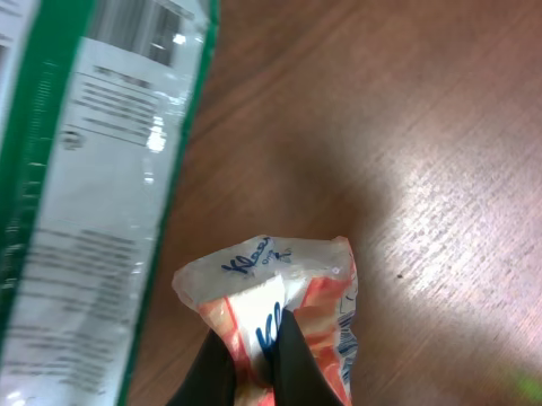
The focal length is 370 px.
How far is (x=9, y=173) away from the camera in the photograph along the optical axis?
5.77 inches

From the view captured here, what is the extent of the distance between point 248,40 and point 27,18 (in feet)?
0.332

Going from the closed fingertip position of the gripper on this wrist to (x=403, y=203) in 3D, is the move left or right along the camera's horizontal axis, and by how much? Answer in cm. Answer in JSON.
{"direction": "right", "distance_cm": 8.3}

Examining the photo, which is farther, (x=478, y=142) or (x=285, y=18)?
(x=478, y=142)

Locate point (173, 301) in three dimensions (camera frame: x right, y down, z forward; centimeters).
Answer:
(-5.0, 5.0, 18.4)

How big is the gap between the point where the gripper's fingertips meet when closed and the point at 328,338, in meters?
0.022

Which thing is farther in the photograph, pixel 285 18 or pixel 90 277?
pixel 285 18

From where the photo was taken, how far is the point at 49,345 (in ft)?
0.515

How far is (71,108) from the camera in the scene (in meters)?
0.151

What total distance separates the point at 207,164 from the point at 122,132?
0.045 metres

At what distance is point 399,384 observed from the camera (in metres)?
0.222

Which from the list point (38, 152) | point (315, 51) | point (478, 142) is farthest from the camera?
point (478, 142)

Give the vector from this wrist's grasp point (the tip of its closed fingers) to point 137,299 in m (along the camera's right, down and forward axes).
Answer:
(-0.058, 0.011, 0.073)

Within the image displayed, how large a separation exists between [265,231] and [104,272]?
0.269 ft

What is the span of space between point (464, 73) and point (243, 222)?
17.0 centimetres

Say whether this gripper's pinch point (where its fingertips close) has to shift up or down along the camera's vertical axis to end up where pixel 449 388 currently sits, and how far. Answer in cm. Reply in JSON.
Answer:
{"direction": "down", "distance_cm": 8.4}

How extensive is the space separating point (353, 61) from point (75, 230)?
0.564 feet

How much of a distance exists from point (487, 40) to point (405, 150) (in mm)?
96

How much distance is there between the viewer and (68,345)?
160 mm

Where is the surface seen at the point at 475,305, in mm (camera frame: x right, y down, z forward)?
(132, 66, 238)

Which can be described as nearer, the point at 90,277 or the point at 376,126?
the point at 90,277

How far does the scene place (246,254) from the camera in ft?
0.319

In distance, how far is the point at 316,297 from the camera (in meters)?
0.100

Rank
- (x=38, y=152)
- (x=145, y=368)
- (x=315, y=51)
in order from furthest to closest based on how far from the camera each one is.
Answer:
(x=315, y=51), (x=145, y=368), (x=38, y=152)

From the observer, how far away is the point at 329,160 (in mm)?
208

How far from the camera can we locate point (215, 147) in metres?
0.189

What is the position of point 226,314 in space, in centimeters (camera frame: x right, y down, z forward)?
(-1.0, 2.4, 7.9)
